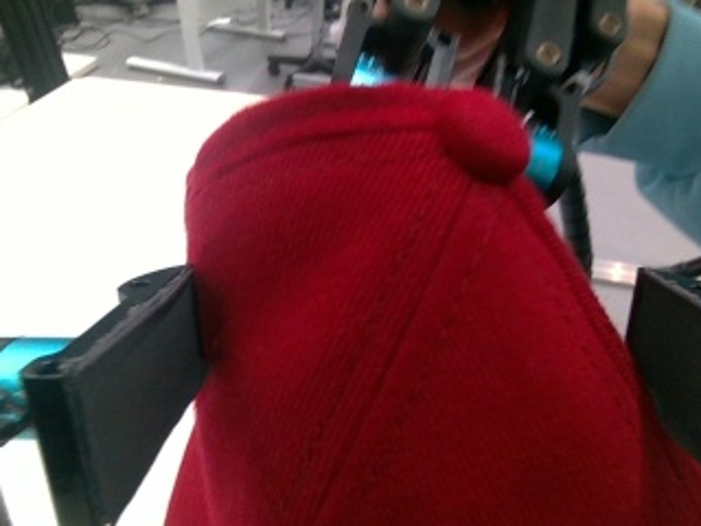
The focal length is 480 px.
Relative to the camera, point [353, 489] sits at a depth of 8.0 centimetres.
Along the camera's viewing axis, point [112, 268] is 34.5 centimetres out.
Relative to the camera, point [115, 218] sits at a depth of 38.9 centimetres.
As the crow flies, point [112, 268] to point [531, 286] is 33.0 centimetres.
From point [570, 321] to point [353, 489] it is 4.8 centimetres.
